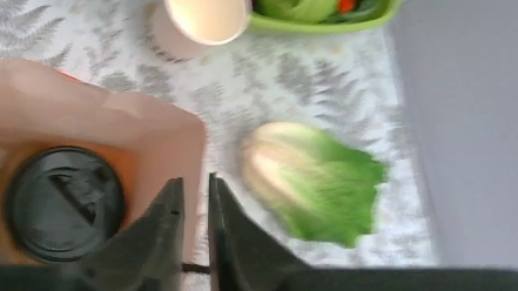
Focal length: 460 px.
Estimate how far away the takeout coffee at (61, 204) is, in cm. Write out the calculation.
True span ≈ 8.6 cm
Edges: (11, 233), (116, 173)
Span in pixels = sqrt((116 - 11)^2 + (233 - 173)^2) = 121 px
Depth = focal length * true span / span in pixels = 460 * 8.6 / 121 = 32.7 cm
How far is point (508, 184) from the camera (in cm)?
57.9
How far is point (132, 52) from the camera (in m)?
0.524
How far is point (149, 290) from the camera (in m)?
0.067
